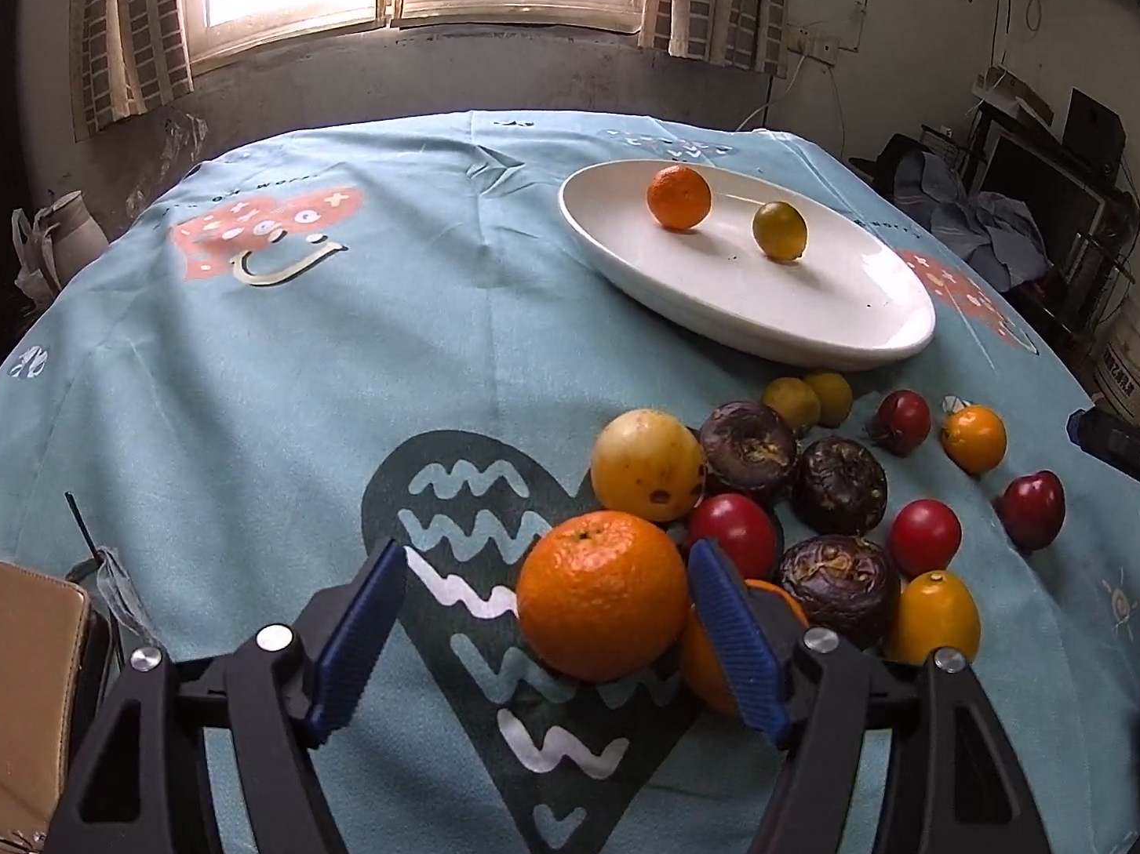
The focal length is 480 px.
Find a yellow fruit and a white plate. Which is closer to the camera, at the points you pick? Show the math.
Yellow fruit: at (648, 469), depth ~ 14.3 cm
White plate: at (849, 307), depth ~ 26.4 cm
Depths: 14.3 < 26.4
Closer: yellow fruit
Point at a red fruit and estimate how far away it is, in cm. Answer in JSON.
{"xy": [731, 519], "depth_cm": 13.6}
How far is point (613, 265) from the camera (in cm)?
21.9
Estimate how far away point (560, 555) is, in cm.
11.4
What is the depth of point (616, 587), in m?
0.11
